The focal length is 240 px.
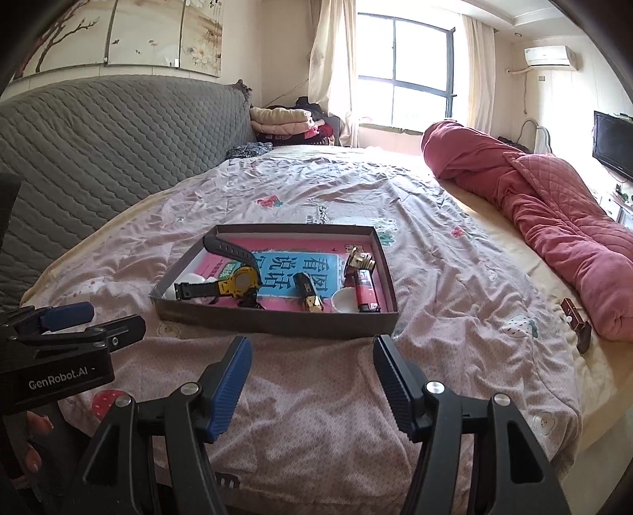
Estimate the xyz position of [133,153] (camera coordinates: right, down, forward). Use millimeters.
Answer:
(-669, -458, 622)

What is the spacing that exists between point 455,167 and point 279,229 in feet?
2.90

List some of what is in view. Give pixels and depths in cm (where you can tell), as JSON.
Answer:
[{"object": "red lighter", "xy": [364, 291], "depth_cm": 27.0}, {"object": "shallow grey box", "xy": [276, 319], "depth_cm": 24.9}, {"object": "gold-ended black lighter", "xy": [309, 295], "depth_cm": 27.5}, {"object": "rolled red blanket", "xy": [554, 206]}, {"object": "yellow watch", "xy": [237, 281], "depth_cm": 30.0}, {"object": "white cap", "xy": [343, 300], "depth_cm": 27.7}]

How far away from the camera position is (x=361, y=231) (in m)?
0.43

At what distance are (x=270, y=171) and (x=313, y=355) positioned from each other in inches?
32.03

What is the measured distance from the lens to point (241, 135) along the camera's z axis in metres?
1.48

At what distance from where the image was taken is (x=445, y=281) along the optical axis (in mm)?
334

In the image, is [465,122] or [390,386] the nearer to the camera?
[390,386]

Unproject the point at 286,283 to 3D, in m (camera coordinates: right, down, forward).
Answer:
(-0.038, 0.009, 0.330)

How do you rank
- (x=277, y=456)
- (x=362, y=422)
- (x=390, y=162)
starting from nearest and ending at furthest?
(x=277, y=456) → (x=362, y=422) → (x=390, y=162)

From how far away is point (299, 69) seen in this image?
2054mm

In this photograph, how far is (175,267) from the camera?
323 millimetres

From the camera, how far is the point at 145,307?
0.28 m

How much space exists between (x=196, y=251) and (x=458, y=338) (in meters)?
0.40

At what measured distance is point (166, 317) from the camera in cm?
27.3

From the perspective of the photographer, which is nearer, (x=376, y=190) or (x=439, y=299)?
(x=439, y=299)

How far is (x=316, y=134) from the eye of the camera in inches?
70.49

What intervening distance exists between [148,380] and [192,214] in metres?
0.45
